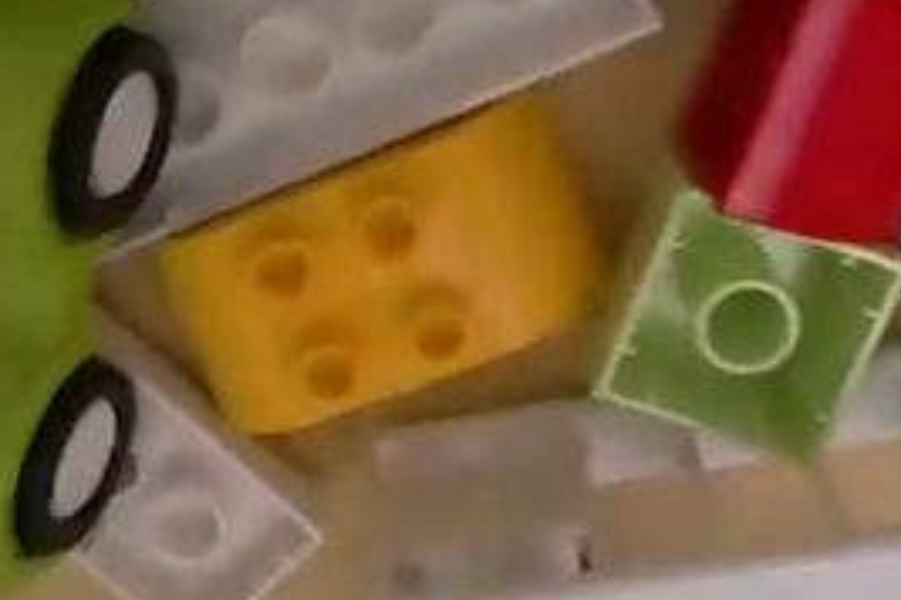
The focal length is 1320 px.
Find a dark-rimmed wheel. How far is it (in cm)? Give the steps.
Pixel: (86, 433)
Opposite edges: (37, 555), (112, 367)
Apparent span = sqrt((112 - 37)**2 + (555 - 367)**2) = 202 px
Real span ~ 2.7 cm
Depth = focal length * real span / apparent span = 1320 * 2.7 / 202 = 17.6 cm
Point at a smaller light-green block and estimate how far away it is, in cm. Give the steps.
Pixel: (754, 325)
Opposite edges: (624, 287), (866, 360)
Apparent span = sqrt((866 - 624)**2 + (360 - 287)**2) = 253 px
Real span ~ 3.4 cm
Depth = focal length * real span / apparent span = 1320 * 3.4 / 253 = 17.7 cm
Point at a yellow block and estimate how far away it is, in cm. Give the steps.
Pixel: (437, 254)
Opposite edges: (200, 354), (577, 197)
Apparent span = sqrt((577 - 200)**2 + (354 - 197)**2) = 408 px
Real span ~ 5.8 cm
Depth = focal length * real span / apparent span = 1320 * 5.8 / 408 = 18.8 cm
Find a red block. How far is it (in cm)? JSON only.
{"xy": [828, 96], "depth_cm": 16.1}
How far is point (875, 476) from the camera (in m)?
0.20
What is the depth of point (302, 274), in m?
0.18
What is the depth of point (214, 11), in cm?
18.0
